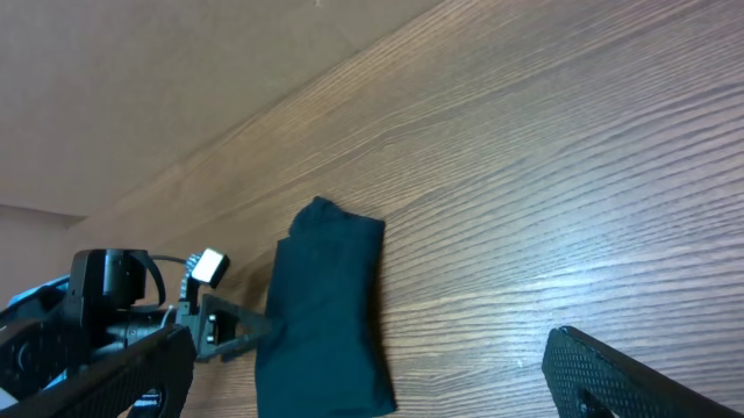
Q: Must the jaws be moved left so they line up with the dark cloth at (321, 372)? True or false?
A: True
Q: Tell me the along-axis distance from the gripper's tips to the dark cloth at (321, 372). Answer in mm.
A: 229 mm
